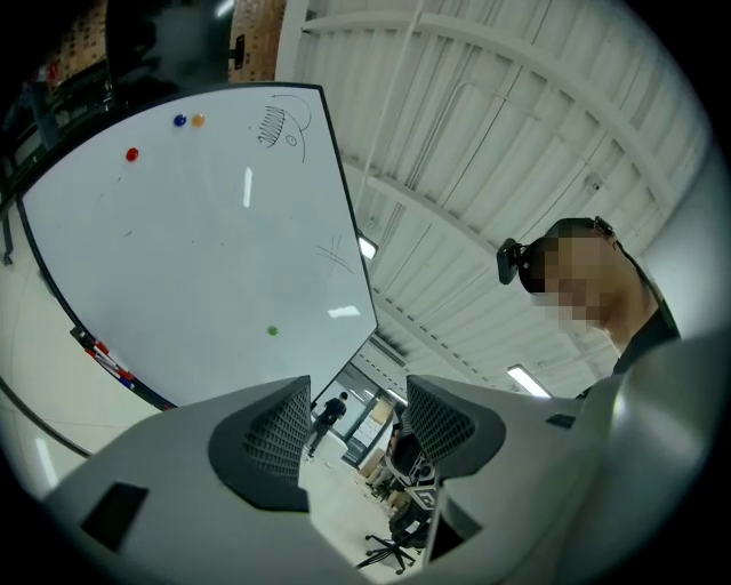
Query: Of the green magnet located at [272, 333] and point [345, 251], which one is farther from the camera?
[A] the green magnet located at [272, 333]
[B] point [345, 251]
Result: B
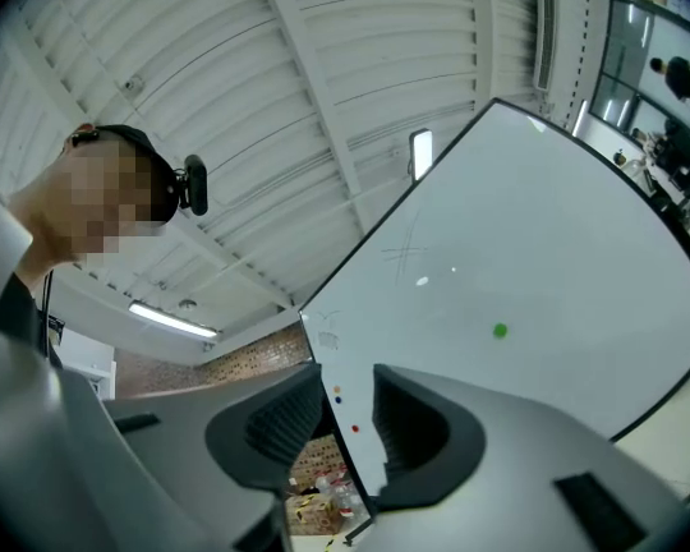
Query: Of the green magnet located at [500, 331] and point [239, 253], which one is farther from the camera?
[A] point [239, 253]
[B] the green magnet located at [500, 331]
Result: A
